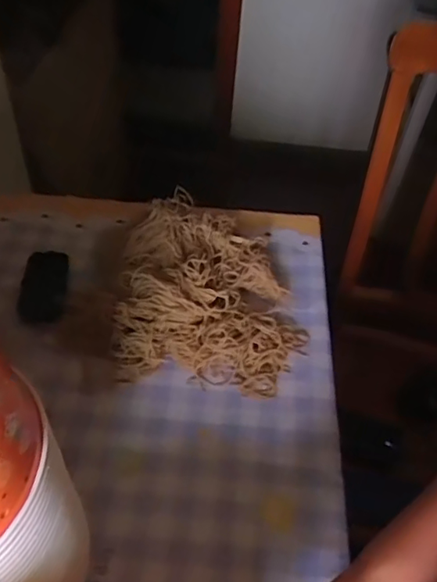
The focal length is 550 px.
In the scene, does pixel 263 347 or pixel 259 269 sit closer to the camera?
pixel 263 347

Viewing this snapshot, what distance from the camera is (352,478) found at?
92.6 cm

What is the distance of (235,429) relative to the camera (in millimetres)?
604

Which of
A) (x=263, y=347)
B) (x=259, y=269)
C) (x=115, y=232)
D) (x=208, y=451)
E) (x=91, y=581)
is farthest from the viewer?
(x=115, y=232)

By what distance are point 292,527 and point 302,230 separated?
0.46 meters

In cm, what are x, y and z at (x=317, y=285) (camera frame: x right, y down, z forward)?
(13.6, -0.7, 76.4)

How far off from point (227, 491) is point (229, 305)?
0.729 ft

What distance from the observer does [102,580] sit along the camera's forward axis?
49.8cm

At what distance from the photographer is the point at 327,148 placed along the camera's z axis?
2.51 m

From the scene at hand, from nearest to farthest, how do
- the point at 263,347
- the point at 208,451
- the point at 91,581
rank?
the point at 91,581 < the point at 208,451 < the point at 263,347

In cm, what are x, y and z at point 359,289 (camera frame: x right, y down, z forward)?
(28.1, -0.3, 110.2)

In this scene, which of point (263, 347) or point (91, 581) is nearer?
point (91, 581)

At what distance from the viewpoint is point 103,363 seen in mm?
630

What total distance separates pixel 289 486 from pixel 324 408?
0.334 feet

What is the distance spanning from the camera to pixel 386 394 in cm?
113.9

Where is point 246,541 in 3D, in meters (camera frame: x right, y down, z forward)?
(0.027, 0.242, 0.525)

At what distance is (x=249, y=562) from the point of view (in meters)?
0.51

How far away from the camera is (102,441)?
1.920ft

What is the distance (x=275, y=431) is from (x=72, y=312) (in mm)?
279

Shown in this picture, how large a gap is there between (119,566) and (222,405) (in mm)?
200

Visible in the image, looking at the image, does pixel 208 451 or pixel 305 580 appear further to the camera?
pixel 208 451

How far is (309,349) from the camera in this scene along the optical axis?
0.69 meters

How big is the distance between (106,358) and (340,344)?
2.110 feet
